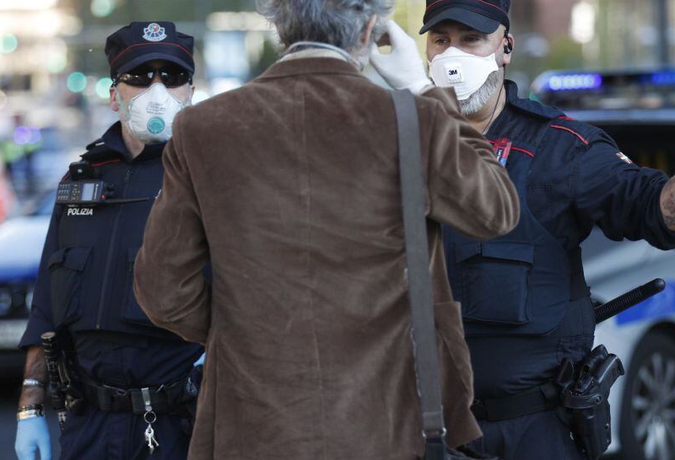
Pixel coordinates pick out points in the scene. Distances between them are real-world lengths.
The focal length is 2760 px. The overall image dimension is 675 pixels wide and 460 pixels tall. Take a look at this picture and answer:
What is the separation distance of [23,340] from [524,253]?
1537 mm

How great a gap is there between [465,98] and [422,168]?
213 centimetres

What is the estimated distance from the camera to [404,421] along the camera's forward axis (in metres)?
5.33

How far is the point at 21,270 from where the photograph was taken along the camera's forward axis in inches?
719

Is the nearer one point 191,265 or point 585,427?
point 191,265

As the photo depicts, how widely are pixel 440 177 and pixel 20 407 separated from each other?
106 inches

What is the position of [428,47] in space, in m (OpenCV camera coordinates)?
(0.25, -0.50, 7.60)

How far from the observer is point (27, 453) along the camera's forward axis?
744 cm

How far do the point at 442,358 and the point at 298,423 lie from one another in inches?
13.3

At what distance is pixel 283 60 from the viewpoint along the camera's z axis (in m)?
5.49

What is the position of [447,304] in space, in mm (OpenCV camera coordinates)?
(215, 146, 5402)

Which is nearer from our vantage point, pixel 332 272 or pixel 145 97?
pixel 332 272

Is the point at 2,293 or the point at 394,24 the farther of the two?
the point at 2,293

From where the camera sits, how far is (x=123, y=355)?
724 centimetres

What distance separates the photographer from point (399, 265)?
17.4ft

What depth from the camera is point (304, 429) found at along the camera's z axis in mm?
5280

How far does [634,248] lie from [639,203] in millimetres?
6848

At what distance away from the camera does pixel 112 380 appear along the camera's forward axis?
23.9ft

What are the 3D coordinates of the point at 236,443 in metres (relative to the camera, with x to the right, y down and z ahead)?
(-0.20, 0.42, 5.39)

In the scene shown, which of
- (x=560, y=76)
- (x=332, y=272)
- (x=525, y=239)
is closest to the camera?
(x=332, y=272)

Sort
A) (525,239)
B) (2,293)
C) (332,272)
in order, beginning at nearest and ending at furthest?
(332,272) < (525,239) < (2,293)

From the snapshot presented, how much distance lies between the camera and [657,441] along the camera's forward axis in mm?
13323

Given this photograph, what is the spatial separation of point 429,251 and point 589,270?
305 inches
